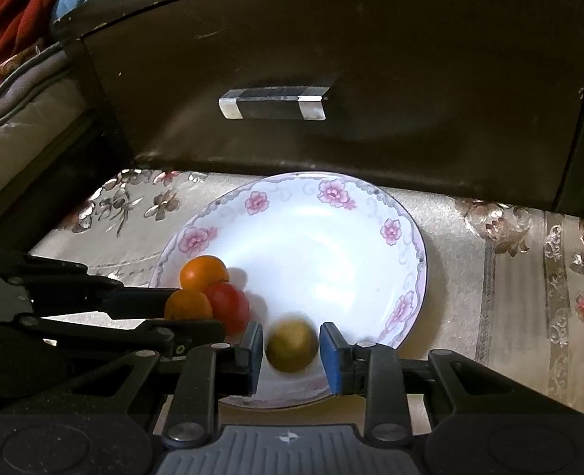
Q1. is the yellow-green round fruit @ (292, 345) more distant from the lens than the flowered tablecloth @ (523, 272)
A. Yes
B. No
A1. B.

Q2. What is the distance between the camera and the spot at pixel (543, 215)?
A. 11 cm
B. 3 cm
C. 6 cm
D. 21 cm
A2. D.

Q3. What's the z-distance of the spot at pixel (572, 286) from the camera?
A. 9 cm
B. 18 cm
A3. B.

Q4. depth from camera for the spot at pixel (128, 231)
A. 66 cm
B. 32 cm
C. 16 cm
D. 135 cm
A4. B.

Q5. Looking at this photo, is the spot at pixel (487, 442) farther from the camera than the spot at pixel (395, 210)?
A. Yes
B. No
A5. B.

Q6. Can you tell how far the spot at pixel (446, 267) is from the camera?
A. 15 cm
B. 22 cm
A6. B.

